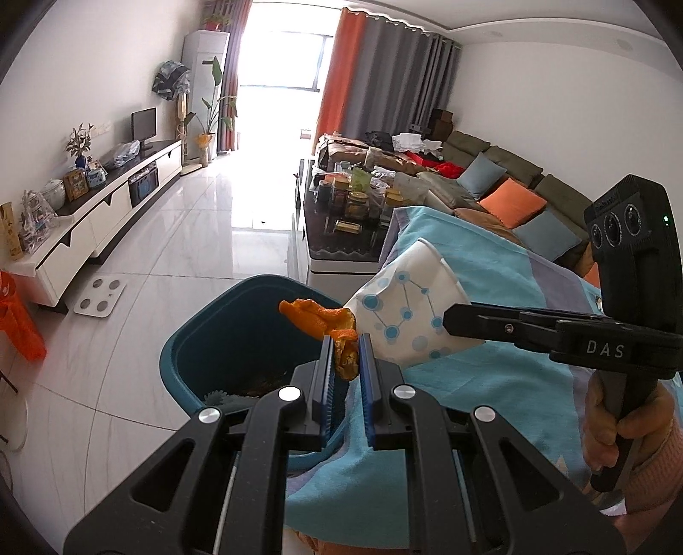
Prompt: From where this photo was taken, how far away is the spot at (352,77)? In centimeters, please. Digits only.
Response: 279.8

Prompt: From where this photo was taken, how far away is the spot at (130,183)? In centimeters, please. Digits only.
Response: 133.4

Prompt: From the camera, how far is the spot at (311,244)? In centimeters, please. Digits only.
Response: 93.1

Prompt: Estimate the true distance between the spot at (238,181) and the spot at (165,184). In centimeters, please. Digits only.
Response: 77.9

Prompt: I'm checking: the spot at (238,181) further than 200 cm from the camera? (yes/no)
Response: yes

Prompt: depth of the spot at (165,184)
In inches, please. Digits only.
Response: 75.8

